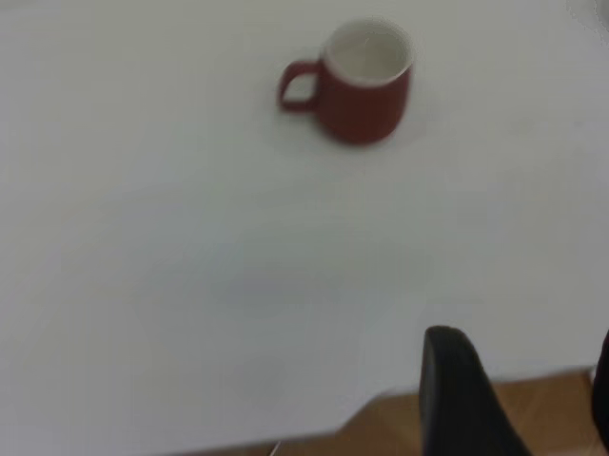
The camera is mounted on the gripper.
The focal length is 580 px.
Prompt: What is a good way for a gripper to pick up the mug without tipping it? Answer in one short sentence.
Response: Keep it upright and grip it firmly by the handle or around the body.

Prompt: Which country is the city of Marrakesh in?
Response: Morocco

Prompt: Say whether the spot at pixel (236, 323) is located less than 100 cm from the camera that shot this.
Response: yes

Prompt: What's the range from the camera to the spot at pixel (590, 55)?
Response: 64.3 cm

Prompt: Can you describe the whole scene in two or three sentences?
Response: A dark red mug with a pale inside stands on a plain white surface, with its handle pointing to the left. Black gripper fingers reach in at the lower right, and a brown area can be seen past the edge of the surface at the bottom. The picture is slightly blurry.

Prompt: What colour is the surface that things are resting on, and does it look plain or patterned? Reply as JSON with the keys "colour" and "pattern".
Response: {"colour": "white", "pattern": "plain"}

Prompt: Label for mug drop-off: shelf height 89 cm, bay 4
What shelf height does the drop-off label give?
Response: 89 cm

